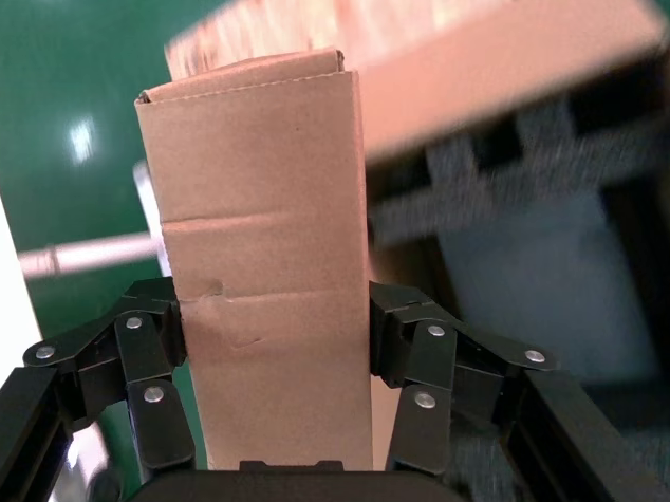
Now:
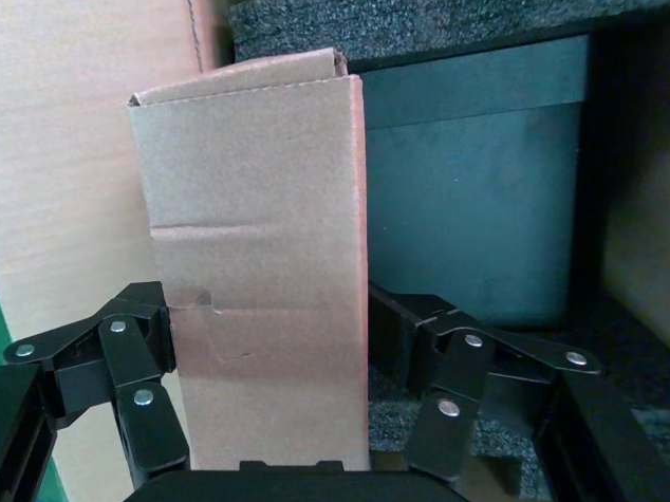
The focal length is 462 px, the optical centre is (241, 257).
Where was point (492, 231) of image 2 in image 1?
[574, 318]
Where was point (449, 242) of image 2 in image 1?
[542, 329]
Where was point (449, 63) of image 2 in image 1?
[505, 218]
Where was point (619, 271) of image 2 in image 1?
out of view
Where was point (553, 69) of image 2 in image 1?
[575, 213]
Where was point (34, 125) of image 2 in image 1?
hidden
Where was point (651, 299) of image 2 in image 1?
out of view
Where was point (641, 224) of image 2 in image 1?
out of view
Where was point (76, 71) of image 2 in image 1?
hidden
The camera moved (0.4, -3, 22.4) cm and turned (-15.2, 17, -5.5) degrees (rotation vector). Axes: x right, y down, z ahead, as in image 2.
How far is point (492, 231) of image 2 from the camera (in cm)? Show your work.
Same point in image 1: (574, 318)
Lens distortion: small
With the camera's turn undone = (574, 318) rotated by (15.2, -17, 5.5) degrees = (396, 215)
Disparity in x = 396 - 492 = -96 px
Pixels from centre = 396 - 241 = 155 px
Depth = (focal length · move right - pixels from centre · move ahead) / disparity = (462 · 0.4 - 155 · 22.4) / (-96) = (184.8 - 3472) / (-96) = -3287.2 / (-96) = 34.2 cm
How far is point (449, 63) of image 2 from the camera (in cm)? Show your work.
Same point in image 1: (505, 218)
Lens distortion: small
With the camera's turn undone = (505, 218) rotated by (15.2, -17, 5.5) degrees = (361, 118)
Disparity in x = 361 - 449 = -88 px
Pixels from centre = 361 - 241 = 120 px
Depth = (focal length · move right - pixels from centre · move ahead) / disparity = (462 · 0.4 - 120 · 22.4) / (-88) = (184.8 - 2688) / (-88) = -2503.2 / (-88) = 28.4 cm
